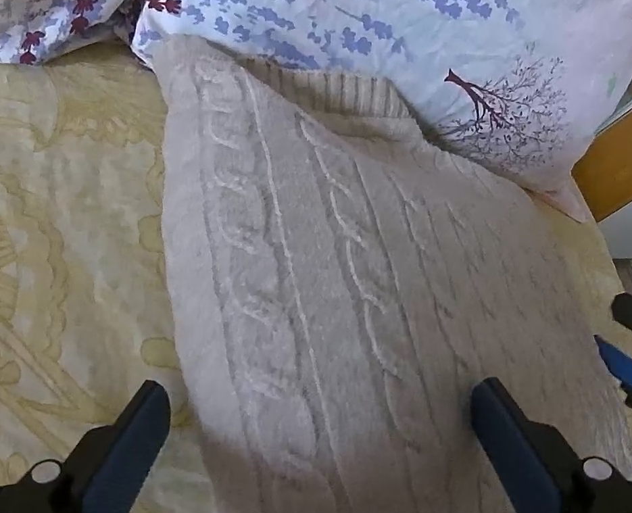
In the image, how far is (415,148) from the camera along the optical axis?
0.694 feet

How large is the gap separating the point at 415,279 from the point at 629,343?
1.353 feet

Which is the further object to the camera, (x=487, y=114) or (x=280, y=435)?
(x=487, y=114)

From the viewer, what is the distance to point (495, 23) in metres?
0.185

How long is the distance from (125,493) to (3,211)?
4.04 inches

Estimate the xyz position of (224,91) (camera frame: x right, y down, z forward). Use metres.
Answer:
(-0.032, -0.059, 0.137)

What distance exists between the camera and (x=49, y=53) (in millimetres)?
143

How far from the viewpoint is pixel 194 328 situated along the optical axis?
0.103 m

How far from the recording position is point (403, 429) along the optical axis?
0.331 feet

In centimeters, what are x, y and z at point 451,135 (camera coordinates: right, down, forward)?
(8.6, -7.8, 24.9)

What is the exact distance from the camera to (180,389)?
0.125 metres

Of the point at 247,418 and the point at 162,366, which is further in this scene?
the point at 162,366

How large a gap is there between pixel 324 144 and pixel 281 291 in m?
0.062

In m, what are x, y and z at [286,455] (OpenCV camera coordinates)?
(-0.007, 0.046, 0.088)

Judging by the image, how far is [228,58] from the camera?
0.149 metres

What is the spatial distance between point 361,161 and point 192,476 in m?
0.123

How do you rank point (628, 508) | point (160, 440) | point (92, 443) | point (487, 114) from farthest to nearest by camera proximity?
point (487, 114) > point (160, 440) > point (92, 443) > point (628, 508)

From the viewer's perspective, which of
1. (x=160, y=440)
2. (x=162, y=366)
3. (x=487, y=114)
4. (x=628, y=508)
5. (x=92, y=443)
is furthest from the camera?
(x=487, y=114)

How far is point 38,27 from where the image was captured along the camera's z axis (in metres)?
0.132

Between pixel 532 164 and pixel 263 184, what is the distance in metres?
0.256

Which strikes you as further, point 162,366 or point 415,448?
point 162,366

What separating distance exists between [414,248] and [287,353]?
64 millimetres

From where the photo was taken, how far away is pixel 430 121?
0.754 feet
